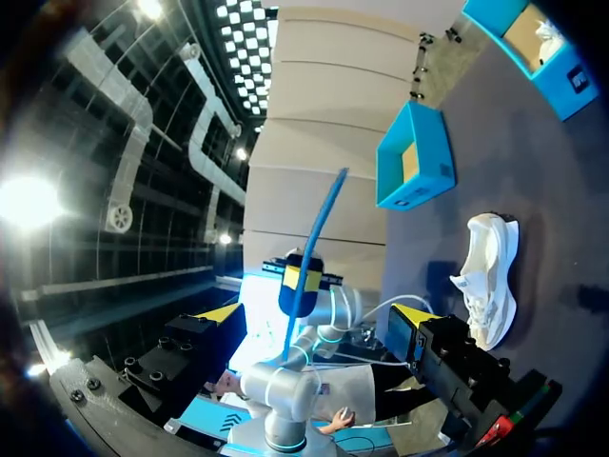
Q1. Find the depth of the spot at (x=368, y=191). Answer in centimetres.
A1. 200.4 cm

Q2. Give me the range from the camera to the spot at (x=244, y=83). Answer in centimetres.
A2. 417.5 cm

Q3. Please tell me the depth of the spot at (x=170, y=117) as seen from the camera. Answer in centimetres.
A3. 331.9 cm

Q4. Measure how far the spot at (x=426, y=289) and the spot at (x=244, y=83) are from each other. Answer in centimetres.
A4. 619.9 cm

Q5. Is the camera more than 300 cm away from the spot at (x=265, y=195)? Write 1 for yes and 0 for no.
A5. 0

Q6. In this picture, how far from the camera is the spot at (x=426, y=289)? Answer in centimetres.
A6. 60.5 cm

